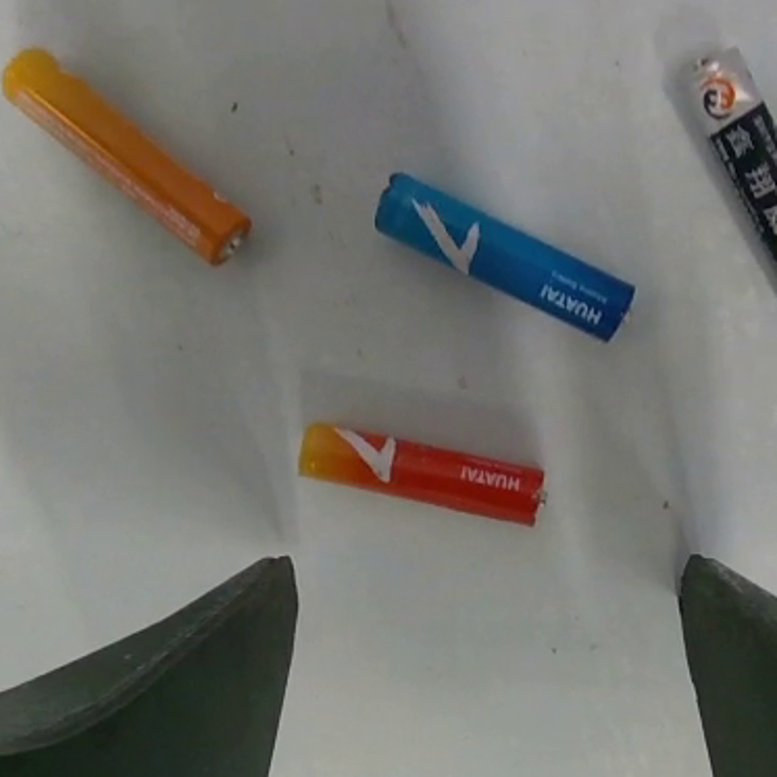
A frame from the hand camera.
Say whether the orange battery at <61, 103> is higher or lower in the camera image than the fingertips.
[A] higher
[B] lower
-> [A]
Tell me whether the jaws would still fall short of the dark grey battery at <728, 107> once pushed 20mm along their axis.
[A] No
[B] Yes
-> [B]
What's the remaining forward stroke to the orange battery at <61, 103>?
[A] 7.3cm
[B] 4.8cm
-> [B]
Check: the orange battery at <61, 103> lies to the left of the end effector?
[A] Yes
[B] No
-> [A]
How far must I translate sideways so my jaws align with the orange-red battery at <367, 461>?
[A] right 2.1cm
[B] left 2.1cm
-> [B]
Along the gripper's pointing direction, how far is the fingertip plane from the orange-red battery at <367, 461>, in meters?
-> 0.014m
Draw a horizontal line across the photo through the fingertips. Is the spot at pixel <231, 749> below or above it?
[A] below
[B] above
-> [A]
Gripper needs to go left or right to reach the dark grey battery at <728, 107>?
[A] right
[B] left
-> [A]
